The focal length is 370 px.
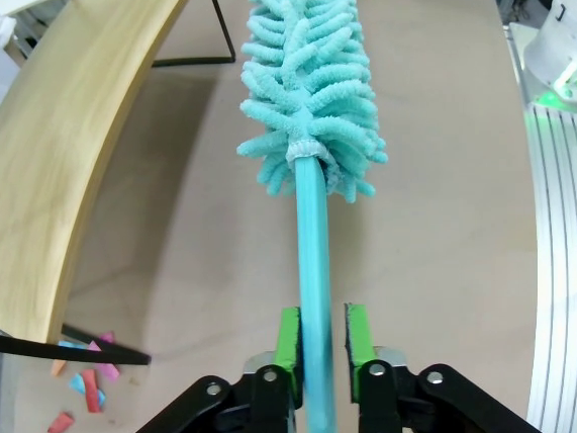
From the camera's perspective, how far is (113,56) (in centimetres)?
29.3

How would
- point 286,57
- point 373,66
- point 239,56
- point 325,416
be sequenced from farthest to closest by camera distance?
point 239,56, point 373,66, point 286,57, point 325,416

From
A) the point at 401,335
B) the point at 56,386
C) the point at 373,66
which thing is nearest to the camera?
the point at 401,335

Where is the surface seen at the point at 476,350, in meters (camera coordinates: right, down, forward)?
(0.181, 0.129, 0.306)

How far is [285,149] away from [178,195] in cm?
28.9

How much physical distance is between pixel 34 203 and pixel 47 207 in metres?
0.019

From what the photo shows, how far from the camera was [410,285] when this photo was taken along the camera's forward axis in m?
0.340

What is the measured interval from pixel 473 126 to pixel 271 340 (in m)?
0.334

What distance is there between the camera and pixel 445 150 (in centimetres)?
38.8

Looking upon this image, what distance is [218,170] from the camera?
1.372ft

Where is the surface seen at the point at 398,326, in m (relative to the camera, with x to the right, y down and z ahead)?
(0.104, 0.104, 0.328)

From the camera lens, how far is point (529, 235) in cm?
33.7

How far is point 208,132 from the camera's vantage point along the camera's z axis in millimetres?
442

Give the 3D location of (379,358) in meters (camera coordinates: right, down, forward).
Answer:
(0.029, 0.046, 0.110)

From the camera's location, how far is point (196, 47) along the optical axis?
50.7 cm

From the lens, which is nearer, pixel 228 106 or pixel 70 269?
pixel 70 269

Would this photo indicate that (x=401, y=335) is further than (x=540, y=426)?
No

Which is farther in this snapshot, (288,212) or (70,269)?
(288,212)

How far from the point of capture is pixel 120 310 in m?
0.374

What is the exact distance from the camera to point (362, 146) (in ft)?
0.495

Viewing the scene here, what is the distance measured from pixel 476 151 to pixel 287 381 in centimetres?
37.5

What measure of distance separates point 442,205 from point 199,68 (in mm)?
374

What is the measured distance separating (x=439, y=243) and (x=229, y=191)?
231mm
